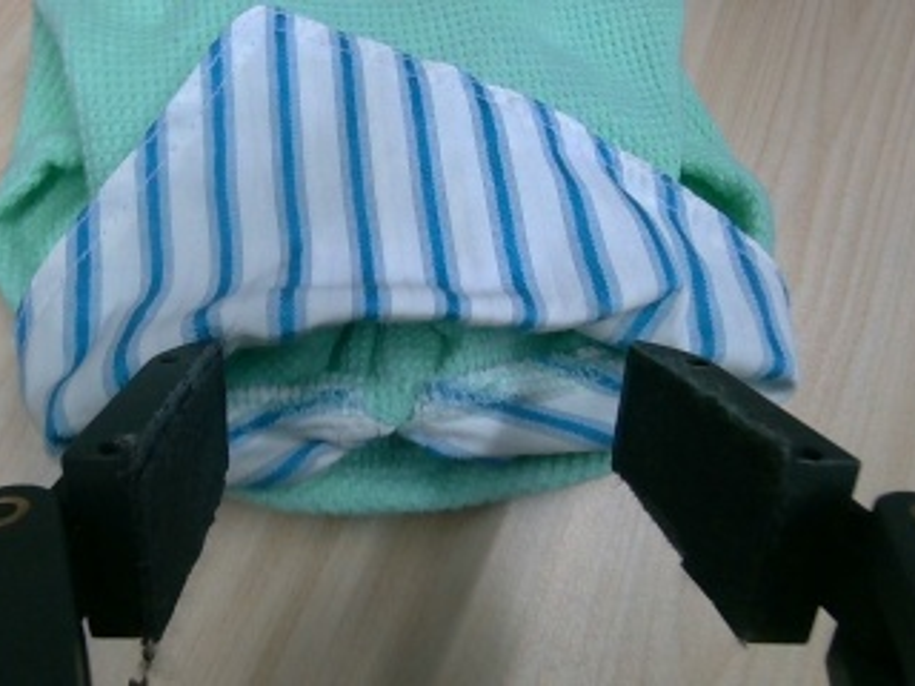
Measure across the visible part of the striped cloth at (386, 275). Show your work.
True size ≈ 13.1 cm
Endpoints: (86, 211), (794, 362)
Apparent size = √((794 − 86)² + (362 − 211)²) = 724 px
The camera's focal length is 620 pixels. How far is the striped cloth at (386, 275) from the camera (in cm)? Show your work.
Depth = focal length × true size / apparent size = 620 × 13.1 / 724 = 11.2 cm
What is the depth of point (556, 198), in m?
0.115
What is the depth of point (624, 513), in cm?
13.6
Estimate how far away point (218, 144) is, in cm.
11.0
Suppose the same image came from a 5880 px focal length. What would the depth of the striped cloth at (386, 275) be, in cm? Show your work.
Depth = focal length × true size / apparent size = 5880 × 13.1 / 724 = 106.4 cm
